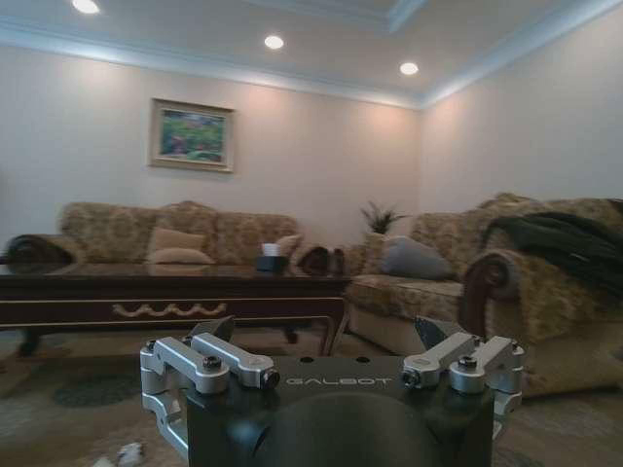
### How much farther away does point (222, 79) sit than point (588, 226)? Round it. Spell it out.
Two hundred thirty-three centimetres

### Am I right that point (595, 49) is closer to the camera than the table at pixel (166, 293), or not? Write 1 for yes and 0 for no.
0

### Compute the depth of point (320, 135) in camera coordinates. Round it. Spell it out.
Four hundred sixteen centimetres

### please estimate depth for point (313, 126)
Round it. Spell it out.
Four hundred fourteen centimetres

